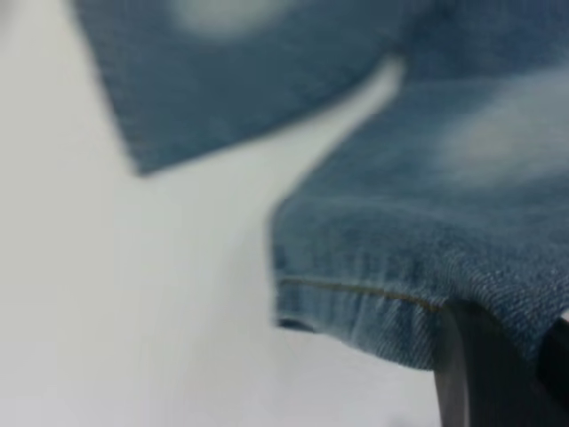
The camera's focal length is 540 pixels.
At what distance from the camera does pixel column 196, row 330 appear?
That's 0.36 metres.
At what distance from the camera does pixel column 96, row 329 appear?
That's 0.38 metres.
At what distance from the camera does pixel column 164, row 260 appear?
That's 0.37 metres.
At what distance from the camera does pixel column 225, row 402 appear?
That's 0.34 metres.
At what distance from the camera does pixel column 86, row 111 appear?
That's 0.41 metres.
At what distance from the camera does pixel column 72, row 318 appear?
That's 0.39 metres.
